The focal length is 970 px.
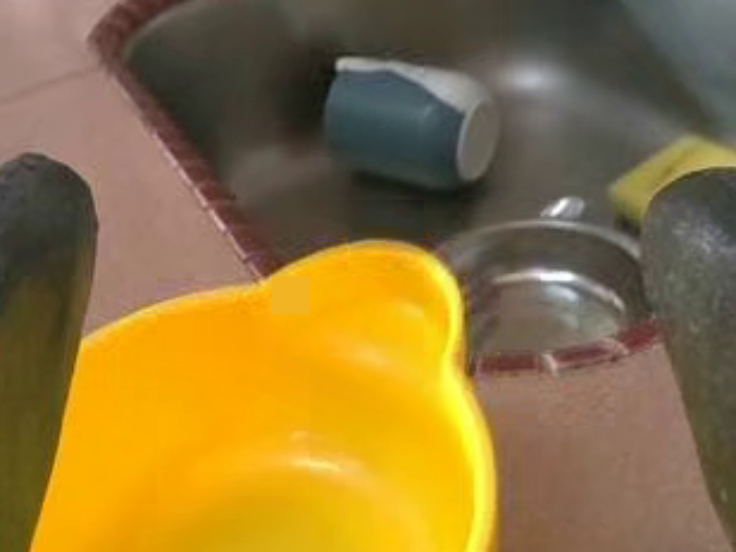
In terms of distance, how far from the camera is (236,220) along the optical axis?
375 millimetres

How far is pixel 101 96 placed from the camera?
0.479 meters

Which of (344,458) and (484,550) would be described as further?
(344,458)

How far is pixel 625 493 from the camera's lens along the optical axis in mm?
252

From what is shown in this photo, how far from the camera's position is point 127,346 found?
9.03 inches

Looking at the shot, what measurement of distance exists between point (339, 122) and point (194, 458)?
1.322ft

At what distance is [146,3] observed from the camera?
22.86 inches

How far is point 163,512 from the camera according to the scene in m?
0.238

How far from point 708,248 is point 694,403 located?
0.61 inches

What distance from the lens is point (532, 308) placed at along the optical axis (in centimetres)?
51.7

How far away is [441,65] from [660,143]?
0.165 m

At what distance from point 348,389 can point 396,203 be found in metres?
0.400

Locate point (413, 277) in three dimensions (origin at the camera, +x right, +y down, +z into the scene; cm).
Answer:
(1.1, 0.0, 23.5)

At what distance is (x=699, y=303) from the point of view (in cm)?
9.1

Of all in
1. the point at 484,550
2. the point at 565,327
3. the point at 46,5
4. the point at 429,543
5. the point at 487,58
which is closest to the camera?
the point at 484,550

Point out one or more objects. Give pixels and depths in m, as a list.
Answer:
- bowl (265, 531): 0.233 m

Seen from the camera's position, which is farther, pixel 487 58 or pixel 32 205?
pixel 487 58

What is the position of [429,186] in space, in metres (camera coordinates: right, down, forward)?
(0.039, -0.058, 0.619)
